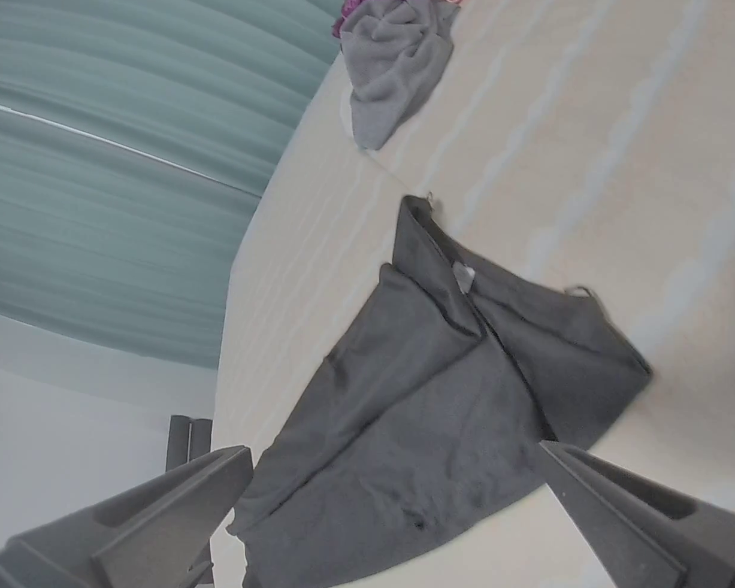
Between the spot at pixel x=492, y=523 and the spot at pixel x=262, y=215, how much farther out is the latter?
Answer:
Approx. 1016 mm
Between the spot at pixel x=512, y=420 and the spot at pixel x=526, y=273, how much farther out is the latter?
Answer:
Approx. 30 mm
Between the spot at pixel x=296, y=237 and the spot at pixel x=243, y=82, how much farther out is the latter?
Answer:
Approx. 603 mm
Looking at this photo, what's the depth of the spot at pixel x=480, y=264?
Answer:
Approx. 198 mm
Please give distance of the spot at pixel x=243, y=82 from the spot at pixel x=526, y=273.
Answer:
Approx. 1576 mm
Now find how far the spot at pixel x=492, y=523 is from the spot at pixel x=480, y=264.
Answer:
Approx. 157 mm
